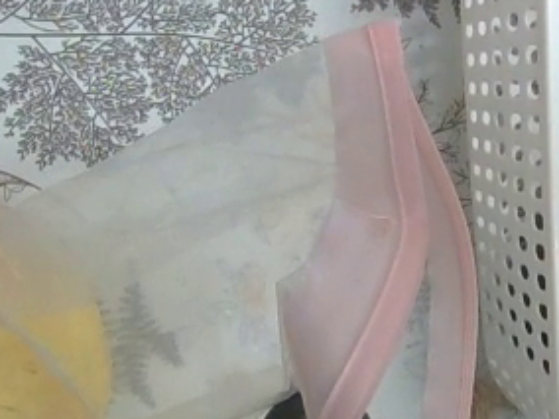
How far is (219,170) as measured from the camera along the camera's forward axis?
0.991 ft

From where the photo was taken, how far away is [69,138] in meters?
0.278

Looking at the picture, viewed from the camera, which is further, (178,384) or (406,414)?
(406,414)

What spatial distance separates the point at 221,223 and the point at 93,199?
0.164 feet

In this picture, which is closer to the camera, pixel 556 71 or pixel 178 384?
pixel 556 71

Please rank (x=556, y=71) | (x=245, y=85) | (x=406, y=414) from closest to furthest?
1. (x=556, y=71)
2. (x=245, y=85)
3. (x=406, y=414)

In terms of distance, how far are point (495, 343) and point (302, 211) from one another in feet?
0.337

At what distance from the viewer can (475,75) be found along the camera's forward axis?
0.307m

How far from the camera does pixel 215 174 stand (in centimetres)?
30.2

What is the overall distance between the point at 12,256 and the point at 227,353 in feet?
0.304

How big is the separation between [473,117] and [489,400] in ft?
0.461

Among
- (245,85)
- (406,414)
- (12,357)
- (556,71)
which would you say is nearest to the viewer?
(556,71)

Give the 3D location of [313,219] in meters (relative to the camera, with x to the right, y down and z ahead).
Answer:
(0.014, 0.004, 0.318)

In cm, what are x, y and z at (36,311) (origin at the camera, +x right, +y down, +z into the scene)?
(-8.5, 3.6, 27.3)

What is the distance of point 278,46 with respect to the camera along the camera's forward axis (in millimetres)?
301

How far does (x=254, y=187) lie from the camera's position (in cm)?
31.0

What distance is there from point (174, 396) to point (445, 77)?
0.571 ft

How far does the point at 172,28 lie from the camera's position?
28.6 cm

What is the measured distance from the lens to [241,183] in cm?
30.7

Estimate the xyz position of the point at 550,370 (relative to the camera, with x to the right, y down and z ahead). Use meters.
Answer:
(0.101, 0.060, 0.277)

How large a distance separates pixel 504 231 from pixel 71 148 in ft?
0.539

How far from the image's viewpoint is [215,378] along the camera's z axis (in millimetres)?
318
